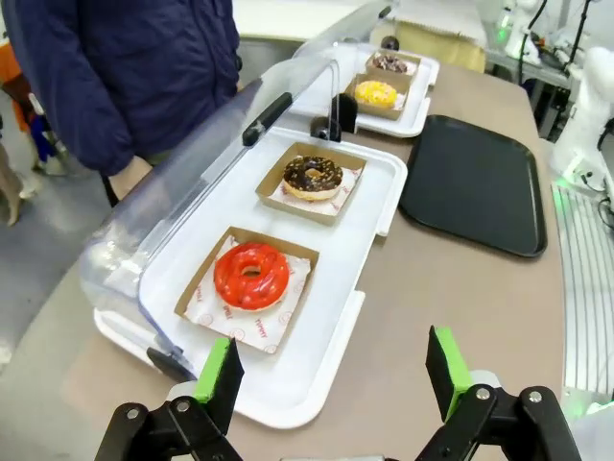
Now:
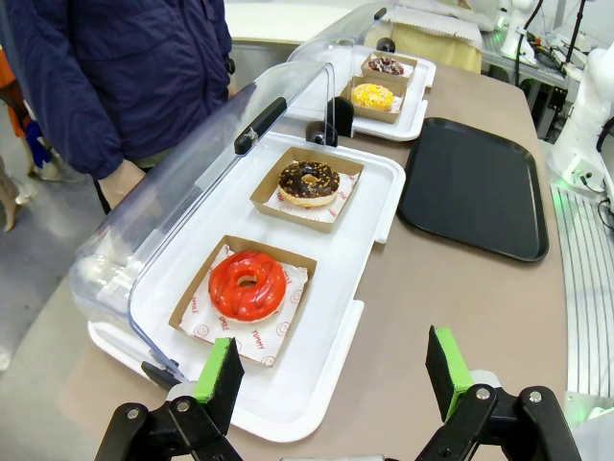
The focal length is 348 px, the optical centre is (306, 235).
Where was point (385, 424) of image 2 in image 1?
[384, 412]
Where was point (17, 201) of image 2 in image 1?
[21, 195]
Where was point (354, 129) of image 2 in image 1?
[357, 125]
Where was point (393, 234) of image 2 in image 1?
[394, 228]
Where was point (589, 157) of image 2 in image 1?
[590, 157]
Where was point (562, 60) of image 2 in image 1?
[566, 60]
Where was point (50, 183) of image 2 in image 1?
[54, 178]
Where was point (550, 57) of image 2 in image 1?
[553, 57]
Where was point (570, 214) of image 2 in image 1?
[570, 212]
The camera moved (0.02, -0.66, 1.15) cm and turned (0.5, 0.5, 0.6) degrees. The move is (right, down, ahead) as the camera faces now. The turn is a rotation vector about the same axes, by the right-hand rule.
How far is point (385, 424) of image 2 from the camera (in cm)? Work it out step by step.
Same point in image 1: (384, 412)
Lens distortion: too large to triangulate
Depth ≈ 32.3 cm
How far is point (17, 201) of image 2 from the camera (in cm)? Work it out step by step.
Same point in image 1: (21, 195)
Lens distortion: too large to triangulate
Depth ≈ 182.6 cm
